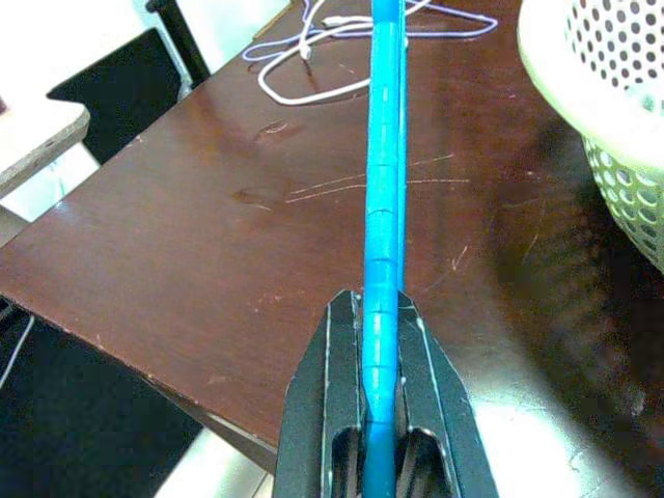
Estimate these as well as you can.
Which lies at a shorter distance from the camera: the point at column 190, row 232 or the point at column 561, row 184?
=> When the point at column 190, row 232 and the point at column 561, row 184 are compared by distance to the camera, the closer is the point at column 561, row 184.
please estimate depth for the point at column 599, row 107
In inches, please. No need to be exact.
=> The point at column 599, row 107 is at a depth of 5 in.
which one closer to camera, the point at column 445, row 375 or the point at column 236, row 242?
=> Of the point at column 445, row 375 and the point at column 236, row 242, the one in front from the camera's view is the point at column 445, row 375.
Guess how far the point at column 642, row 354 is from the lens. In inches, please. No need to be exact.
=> The distance from the camera to the point at column 642, row 354 is 7 in.
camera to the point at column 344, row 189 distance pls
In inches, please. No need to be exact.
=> From the viewpoint of this photo, the point at column 344, row 189 is 11 in away.
